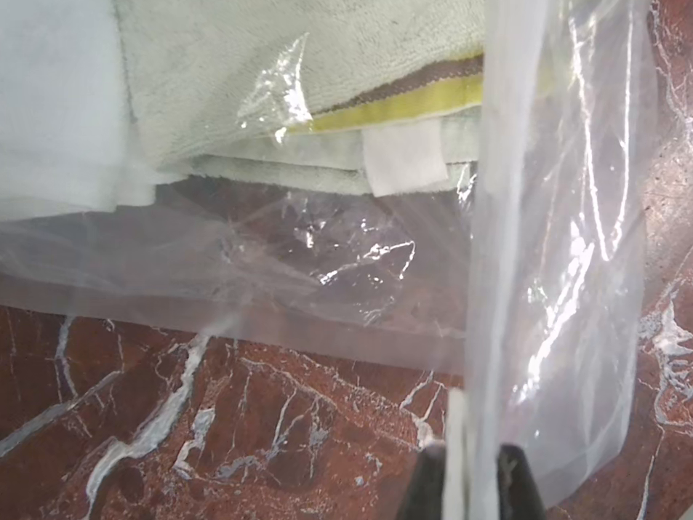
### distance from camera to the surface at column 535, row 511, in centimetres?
Roughly 7.5 centimetres from the viewpoint.

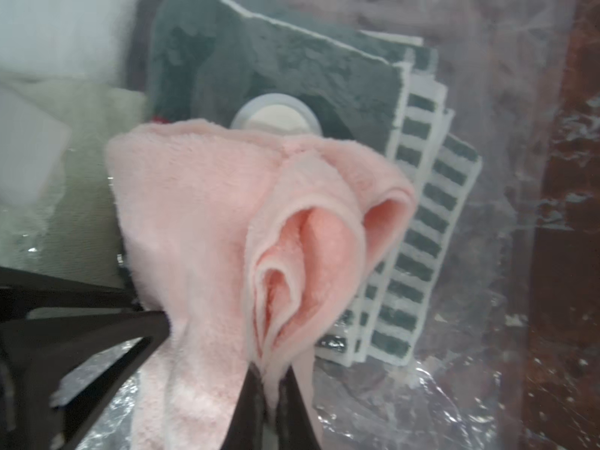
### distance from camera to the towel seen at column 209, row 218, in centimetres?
Roughly 12.7 centimetres from the viewpoint.

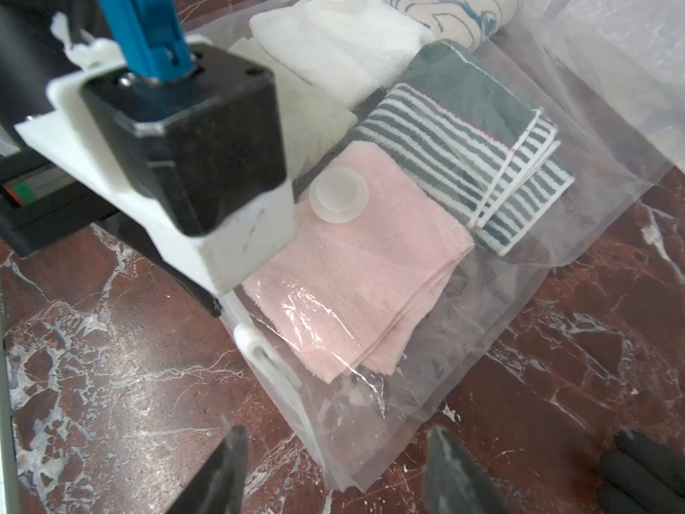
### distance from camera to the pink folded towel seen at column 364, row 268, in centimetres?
Roughly 27.4 centimetres from the viewpoint.

